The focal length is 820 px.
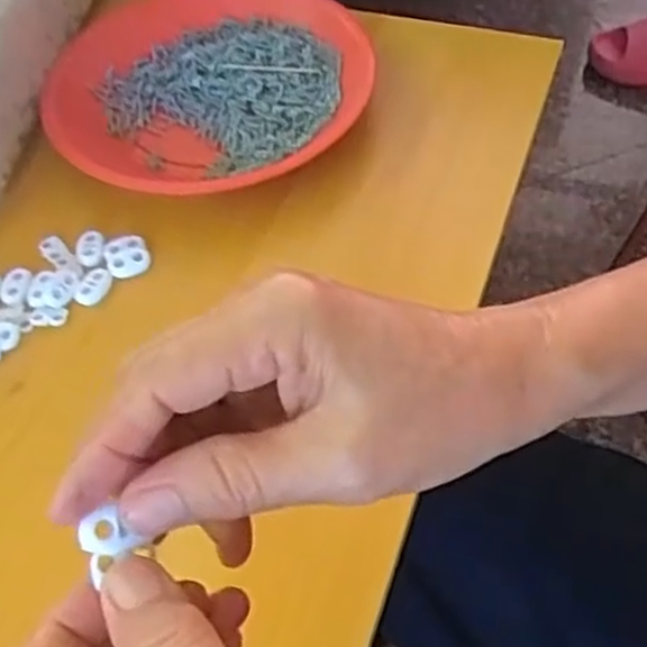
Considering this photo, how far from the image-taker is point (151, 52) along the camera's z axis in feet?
1.762

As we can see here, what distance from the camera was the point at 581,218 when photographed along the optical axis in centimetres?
112.9

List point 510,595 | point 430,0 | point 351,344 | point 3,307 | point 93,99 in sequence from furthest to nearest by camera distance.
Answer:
point 430,0
point 93,99
point 3,307
point 510,595
point 351,344

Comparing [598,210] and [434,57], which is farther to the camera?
[598,210]

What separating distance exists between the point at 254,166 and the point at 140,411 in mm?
261

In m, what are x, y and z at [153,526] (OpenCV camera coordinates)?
(-0.047, 0.056, 0.231)

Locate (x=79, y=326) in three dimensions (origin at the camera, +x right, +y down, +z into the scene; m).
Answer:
(-0.124, 0.001, 0.419)

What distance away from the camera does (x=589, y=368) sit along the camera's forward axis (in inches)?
9.66

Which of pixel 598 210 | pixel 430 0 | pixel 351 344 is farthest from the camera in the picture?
pixel 430 0

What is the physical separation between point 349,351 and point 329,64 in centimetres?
32.6

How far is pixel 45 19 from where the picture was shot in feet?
1.644

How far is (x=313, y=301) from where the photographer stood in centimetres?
22.7

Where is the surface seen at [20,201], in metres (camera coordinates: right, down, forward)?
(-0.170, -0.069, 0.463)

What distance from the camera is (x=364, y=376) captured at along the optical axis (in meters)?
0.224

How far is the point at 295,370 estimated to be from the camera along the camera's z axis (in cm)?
22.5

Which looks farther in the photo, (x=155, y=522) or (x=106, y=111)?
(x=106, y=111)

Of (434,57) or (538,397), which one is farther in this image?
(434,57)

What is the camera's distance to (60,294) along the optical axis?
42.3cm

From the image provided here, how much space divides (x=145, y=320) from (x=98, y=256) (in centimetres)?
4.7

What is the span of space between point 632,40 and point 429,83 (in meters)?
0.847

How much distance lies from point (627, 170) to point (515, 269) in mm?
240

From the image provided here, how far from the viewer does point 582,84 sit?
1.302 m
